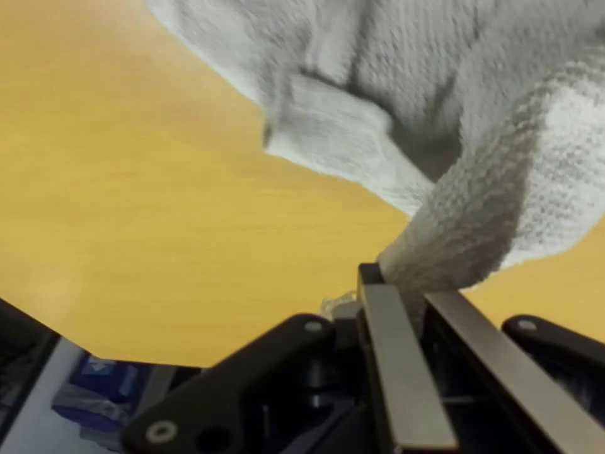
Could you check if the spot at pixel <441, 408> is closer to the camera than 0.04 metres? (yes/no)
no
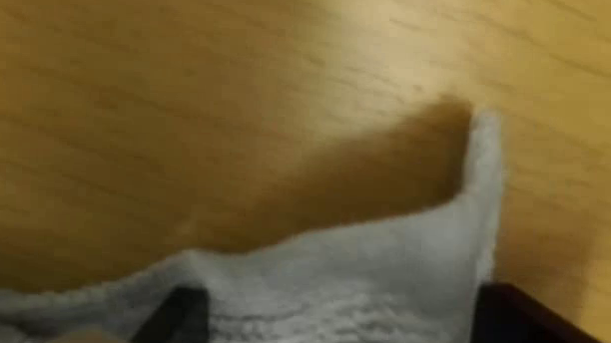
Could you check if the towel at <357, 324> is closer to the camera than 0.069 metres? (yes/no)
no
